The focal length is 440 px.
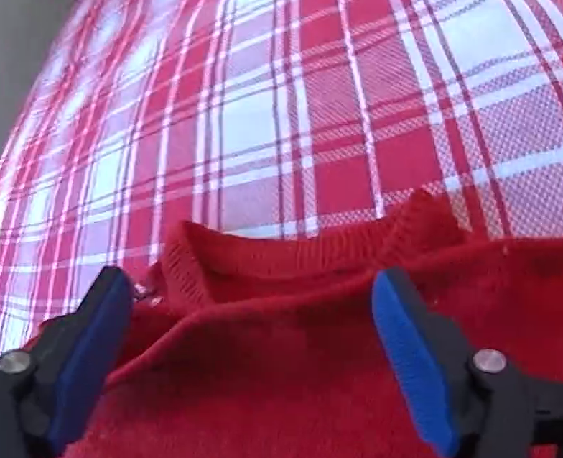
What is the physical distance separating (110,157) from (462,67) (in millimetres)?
322

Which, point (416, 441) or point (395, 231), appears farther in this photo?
point (395, 231)

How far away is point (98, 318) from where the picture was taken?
95 millimetres

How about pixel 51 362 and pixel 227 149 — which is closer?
pixel 51 362

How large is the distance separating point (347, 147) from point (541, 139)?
10.8cm

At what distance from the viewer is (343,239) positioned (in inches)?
8.40

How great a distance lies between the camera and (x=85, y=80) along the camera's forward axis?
1.882 feet

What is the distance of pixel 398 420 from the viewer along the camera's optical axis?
16.1 cm

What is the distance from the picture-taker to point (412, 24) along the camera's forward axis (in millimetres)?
240

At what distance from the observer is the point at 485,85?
0.643 feet

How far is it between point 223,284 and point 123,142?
0.22 m

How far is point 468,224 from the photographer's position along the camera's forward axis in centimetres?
18.2

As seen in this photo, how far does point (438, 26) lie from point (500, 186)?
0.11m

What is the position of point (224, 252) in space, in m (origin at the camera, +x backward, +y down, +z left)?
(-0.254, 0.014, 0.033)

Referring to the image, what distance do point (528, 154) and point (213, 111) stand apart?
227mm

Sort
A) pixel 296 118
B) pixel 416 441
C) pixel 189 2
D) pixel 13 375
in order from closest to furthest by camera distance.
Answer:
pixel 13 375 < pixel 416 441 < pixel 296 118 < pixel 189 2

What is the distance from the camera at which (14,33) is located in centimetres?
147.2

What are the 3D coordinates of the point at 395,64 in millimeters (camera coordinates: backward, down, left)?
(-239, -94, -68)

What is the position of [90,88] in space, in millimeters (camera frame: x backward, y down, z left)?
(-534, -184, 259)

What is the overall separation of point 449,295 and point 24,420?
0.472ft

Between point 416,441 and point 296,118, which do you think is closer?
point 416,441

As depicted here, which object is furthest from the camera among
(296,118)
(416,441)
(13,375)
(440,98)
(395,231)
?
(296,118)

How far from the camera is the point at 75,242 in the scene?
15.22 inches
